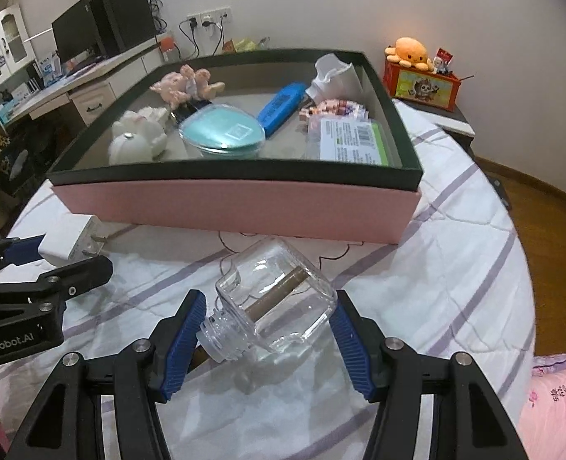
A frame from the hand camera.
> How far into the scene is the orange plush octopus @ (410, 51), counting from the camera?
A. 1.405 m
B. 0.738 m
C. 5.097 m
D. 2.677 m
B. 0.738 m
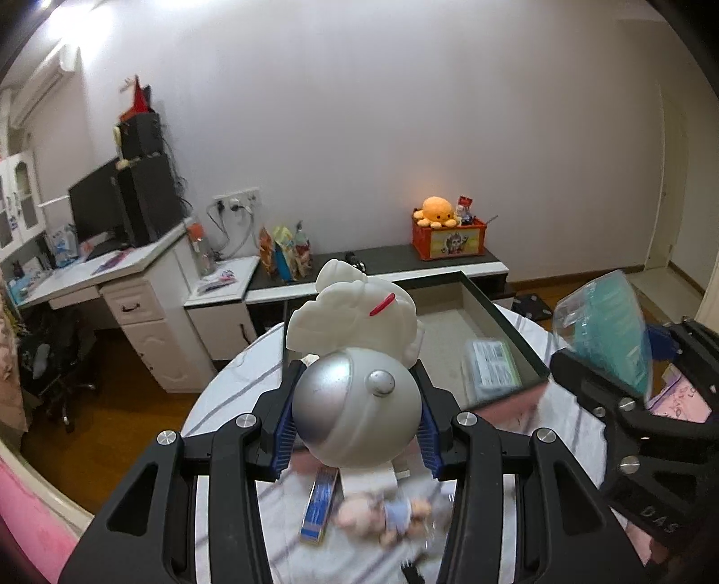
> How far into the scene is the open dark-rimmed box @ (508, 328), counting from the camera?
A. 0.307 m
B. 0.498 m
A. 0.307 m
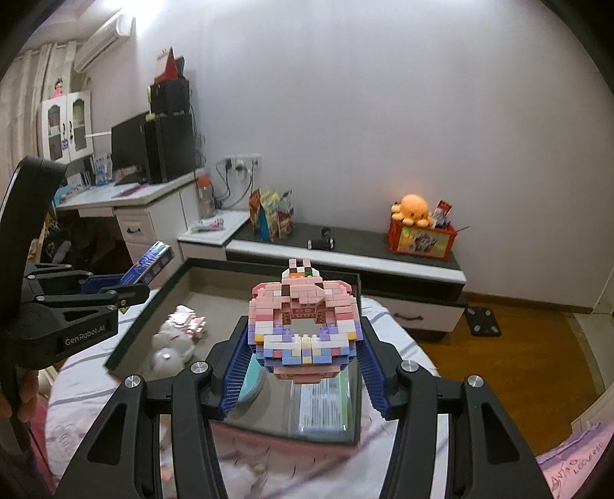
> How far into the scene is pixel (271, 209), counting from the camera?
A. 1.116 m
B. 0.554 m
A. 1.116 m
